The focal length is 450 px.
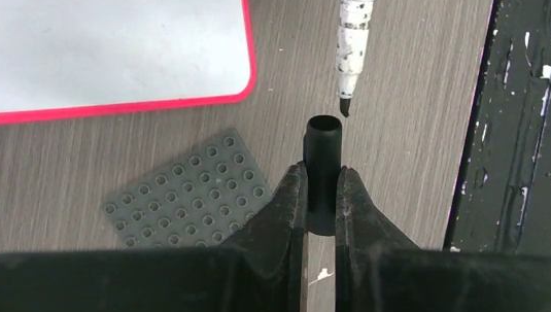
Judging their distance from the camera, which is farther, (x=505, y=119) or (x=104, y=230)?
(x=104, y=230)

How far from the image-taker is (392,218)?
38.6 cm

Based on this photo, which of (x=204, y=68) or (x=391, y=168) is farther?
(x=391, y=168)

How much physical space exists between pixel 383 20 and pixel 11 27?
266mm

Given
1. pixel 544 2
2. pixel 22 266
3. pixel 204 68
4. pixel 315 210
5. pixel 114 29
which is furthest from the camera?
pixel 544 2

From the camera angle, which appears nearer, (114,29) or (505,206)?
(114,29)

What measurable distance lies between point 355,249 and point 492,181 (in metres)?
0.35

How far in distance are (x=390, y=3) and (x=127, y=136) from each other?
0.25 m

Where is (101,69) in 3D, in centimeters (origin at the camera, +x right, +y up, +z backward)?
(-10.0, 5.1, -26.8)

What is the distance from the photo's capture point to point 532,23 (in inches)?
14.14

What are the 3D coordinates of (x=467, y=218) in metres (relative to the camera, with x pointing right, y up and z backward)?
(0.170, -0.056, -0.382)

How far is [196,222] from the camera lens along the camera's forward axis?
38.6cm

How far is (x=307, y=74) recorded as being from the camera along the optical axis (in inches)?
14.80

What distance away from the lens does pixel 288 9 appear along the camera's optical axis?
37.0 centimetres

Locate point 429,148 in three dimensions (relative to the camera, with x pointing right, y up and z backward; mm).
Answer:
(136, 6, -378)

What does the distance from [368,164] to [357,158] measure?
0.01 metres

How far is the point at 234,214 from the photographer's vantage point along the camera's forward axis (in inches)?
15.12

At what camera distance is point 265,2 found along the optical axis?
14.60 inches

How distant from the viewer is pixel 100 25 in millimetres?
268

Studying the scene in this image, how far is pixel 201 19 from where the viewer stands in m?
0.32

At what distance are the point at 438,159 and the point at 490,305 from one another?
37.1 centimetres

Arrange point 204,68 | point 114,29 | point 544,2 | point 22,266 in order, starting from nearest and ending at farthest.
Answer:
point 22,266, point 114,29, point 204,68, point 544,2

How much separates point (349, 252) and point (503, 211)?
1.177 feet
